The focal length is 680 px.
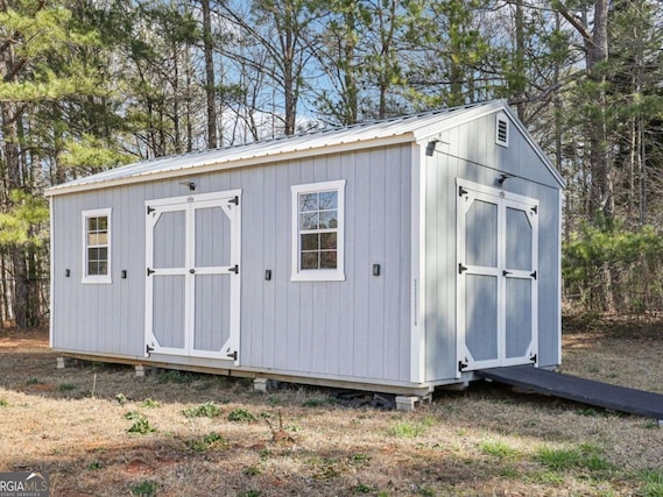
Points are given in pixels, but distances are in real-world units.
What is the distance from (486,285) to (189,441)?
11.5ft

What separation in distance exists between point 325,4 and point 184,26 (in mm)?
3773

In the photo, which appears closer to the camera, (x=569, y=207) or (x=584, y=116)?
(x=584, y=116)

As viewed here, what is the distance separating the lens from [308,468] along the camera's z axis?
13.4 ft

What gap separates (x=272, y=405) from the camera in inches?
245

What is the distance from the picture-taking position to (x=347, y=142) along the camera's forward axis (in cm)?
633

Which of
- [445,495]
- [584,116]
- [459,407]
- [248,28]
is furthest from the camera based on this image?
[248,28]

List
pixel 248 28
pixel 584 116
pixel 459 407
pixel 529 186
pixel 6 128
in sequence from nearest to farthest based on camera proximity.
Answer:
pixel 459 407 → pixel 529 186 → pixel 584 116 → pixel 6 128 → pixel 248 28

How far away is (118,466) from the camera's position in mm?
4152

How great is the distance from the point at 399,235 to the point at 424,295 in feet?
1.88

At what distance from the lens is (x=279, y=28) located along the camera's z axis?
15962 millimetres

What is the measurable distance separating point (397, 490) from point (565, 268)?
27.0 feet

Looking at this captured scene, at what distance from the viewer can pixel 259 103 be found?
18456mm

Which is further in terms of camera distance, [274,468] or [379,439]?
[379,439]

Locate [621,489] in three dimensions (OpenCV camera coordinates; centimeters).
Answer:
(158, 132, 369)

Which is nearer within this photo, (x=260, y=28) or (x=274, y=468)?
(x=274, y=468)

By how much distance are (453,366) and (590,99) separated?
7.48 meters

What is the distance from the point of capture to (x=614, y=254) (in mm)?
10348

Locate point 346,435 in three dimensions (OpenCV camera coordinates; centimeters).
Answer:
(11, 136, 494)

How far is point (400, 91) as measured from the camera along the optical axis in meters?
13.0

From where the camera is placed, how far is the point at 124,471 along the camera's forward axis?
13.3 ft

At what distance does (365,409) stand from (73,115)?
11886 millimetres

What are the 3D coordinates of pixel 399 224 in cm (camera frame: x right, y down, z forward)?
(60, -22, 607)
